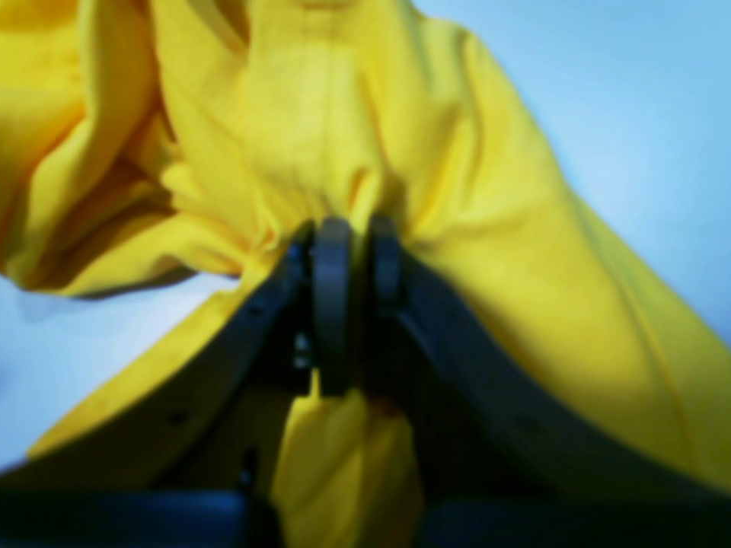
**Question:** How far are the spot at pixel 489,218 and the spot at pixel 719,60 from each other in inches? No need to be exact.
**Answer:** 4 inches.

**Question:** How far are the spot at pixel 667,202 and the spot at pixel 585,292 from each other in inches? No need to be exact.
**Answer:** 2 inches.

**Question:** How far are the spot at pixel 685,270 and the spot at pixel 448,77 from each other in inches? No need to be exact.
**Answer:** 3 inches.

